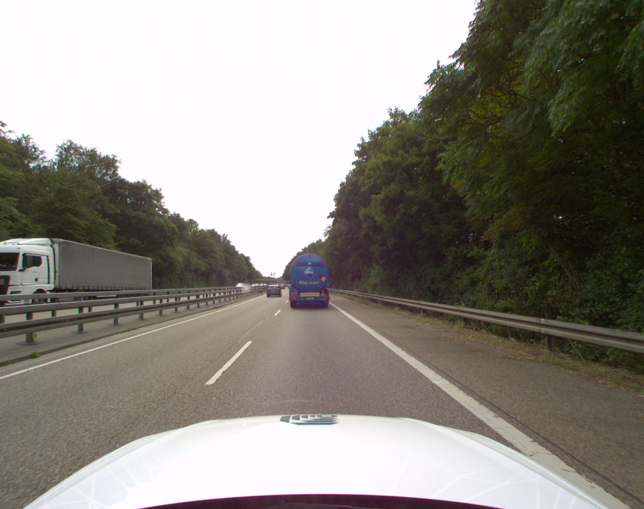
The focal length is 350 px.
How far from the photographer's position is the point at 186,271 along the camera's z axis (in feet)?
234

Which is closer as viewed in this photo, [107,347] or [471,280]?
[107,347]

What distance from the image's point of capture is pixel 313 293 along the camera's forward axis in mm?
20442

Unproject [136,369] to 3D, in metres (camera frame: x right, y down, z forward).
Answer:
(-3.39, 2.08, 6.07)

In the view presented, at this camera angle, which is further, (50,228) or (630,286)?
(50,228)

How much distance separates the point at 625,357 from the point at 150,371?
26.9 ft

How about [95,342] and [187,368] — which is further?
[95,342]

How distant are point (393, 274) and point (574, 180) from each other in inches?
835

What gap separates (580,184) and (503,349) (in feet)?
18.3

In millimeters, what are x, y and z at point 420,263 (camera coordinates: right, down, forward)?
(6515, 646, 23776)

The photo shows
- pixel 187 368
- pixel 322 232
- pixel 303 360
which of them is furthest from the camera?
pixel 322 232

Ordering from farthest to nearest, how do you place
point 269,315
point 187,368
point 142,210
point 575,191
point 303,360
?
point 142,210
point 269,315
point 575,191
point 303,360
point 187,368

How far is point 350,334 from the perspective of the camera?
407 inches

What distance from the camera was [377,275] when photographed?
3698cm

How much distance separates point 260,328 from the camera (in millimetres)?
12041

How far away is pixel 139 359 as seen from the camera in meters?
6.89

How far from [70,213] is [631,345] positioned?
44.7 m

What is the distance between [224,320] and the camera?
581 inches

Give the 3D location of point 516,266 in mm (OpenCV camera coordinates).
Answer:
(6884, 459, 12847)

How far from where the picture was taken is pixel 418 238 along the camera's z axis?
833 inches

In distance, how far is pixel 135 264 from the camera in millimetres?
30176

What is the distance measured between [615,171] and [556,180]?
49.5 inches

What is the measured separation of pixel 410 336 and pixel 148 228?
156 feet
